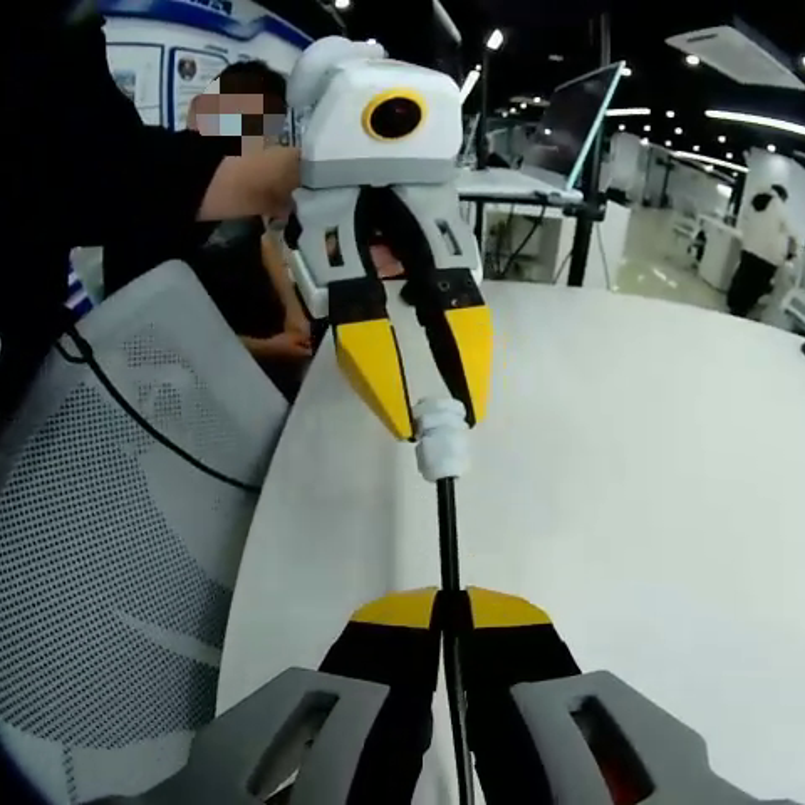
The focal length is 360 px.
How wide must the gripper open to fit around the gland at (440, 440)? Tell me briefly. The breadth of the gland at (440, 440) is about 0.7 inches.
